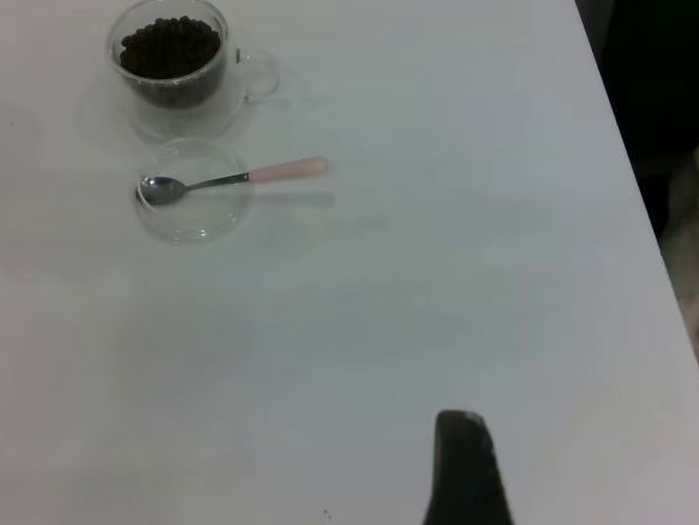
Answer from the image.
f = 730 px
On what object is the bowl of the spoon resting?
A small clear round dish
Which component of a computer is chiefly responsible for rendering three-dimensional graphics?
The graphics processing unit (GPU)
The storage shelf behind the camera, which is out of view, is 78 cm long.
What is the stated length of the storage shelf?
The storage shelf is stated to be 78 cm long.
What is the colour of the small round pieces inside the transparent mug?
The small round pieces are very dark, nearly black.
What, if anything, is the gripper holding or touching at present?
The gripper does not appear to be holding or touching anything.
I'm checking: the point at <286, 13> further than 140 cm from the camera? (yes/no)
no
